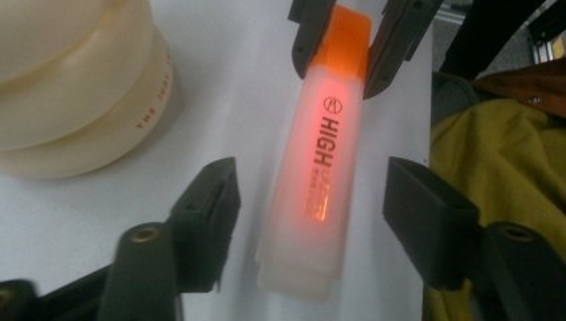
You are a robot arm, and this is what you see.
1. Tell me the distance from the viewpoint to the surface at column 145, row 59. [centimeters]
11.9
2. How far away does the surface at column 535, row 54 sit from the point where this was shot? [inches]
38.1
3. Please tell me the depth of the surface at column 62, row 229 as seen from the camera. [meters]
0.134
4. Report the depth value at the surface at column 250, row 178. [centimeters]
15.2
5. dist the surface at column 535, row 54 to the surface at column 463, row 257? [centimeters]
126.8
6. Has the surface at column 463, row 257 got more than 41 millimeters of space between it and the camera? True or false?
true
